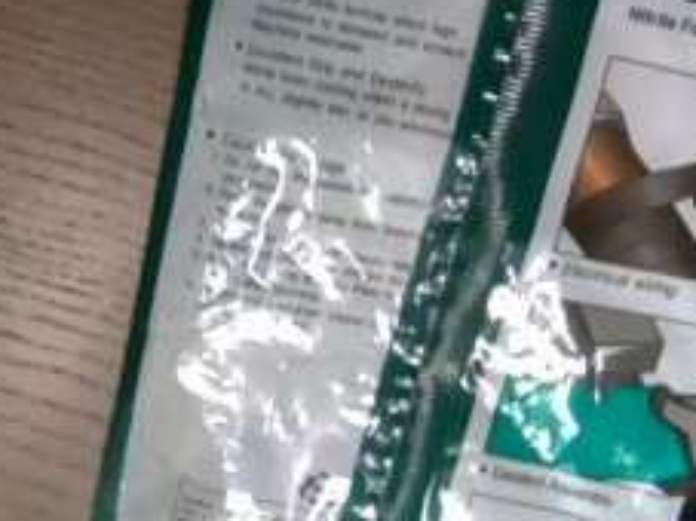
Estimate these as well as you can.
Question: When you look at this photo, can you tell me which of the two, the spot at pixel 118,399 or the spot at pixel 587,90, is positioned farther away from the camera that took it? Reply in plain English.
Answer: My answer is the spot at pixel 118,399.

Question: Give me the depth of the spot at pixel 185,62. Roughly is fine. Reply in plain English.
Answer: I'd estimate 19 cm.

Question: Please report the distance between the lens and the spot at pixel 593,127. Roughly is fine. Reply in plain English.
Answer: Approximately 19 cm.

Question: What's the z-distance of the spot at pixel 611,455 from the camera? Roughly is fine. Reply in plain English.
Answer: Close to 22 cm.

